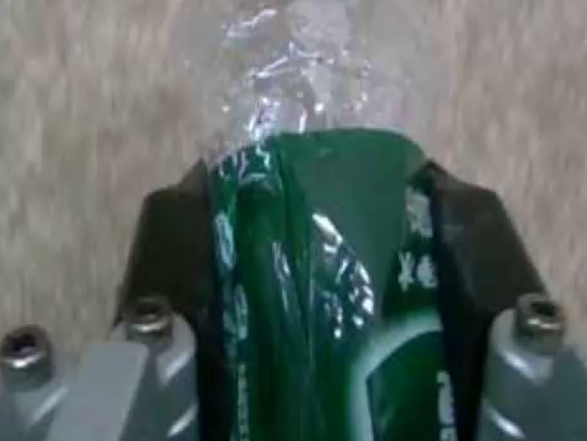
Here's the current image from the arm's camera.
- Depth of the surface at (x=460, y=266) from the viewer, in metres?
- 0.099 metres.
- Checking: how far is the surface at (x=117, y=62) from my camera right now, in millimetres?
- 142 millimetres.
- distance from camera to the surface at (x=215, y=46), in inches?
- 4.9 inches.
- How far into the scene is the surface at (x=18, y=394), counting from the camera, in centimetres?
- 8.0 centimetres.
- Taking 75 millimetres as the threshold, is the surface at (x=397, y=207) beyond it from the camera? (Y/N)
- Y.
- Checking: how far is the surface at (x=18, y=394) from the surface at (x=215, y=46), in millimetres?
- 66 millimetres.
